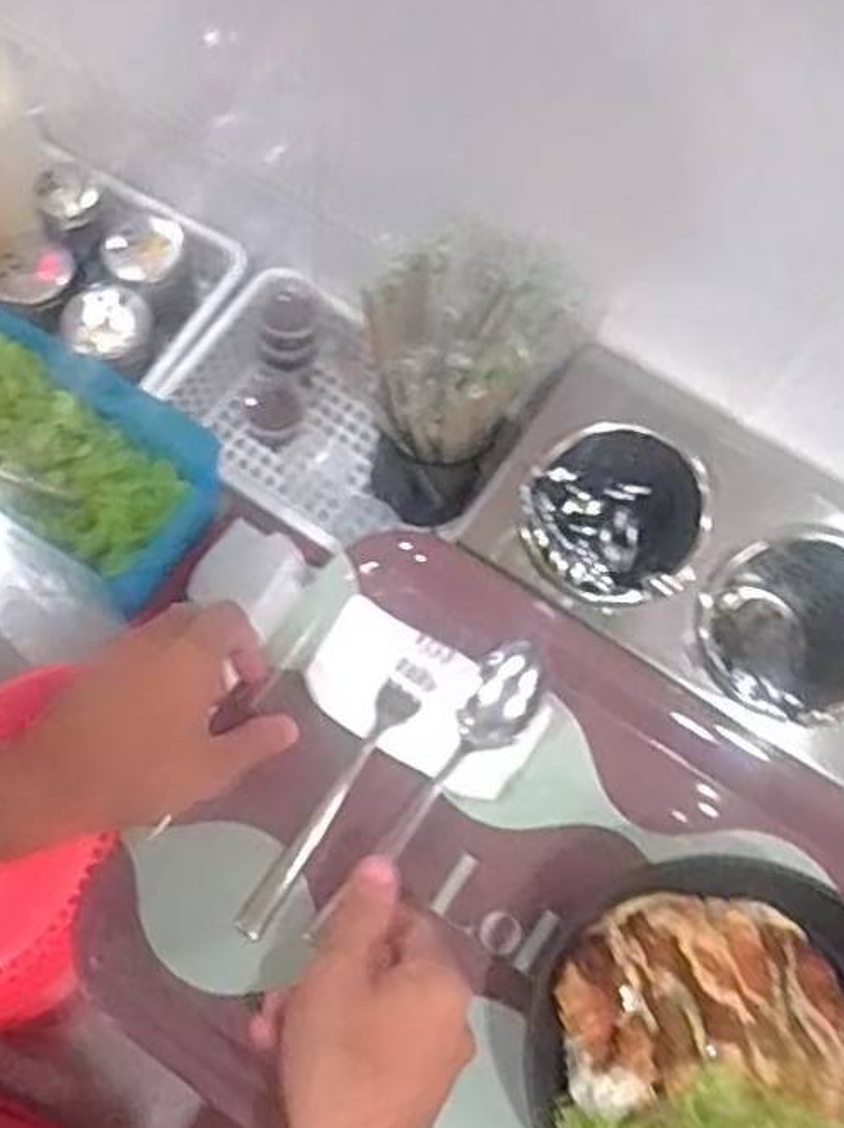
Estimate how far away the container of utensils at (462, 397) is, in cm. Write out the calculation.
Edges: (450, 232), (450, 521)
Real size across the view ≈ 18.8 cm
Size in the image = 521 − 232 = 289 px
Focal length ≈ 1020 px
Depth = focal length × real size / size in the image = 1020 × 18.8 / 289 = 66.4 cm
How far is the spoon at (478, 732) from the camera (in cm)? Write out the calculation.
Edges: (526, 643), (395, 865)
Real size across the view ≈ 13.8 cm
Size in the image = √((526 − 395)² + (865 − 643)²) = 258 px
Depth = focal length × real size / size in the image = 1020 × 13.8 / 258 = 54.6 cm
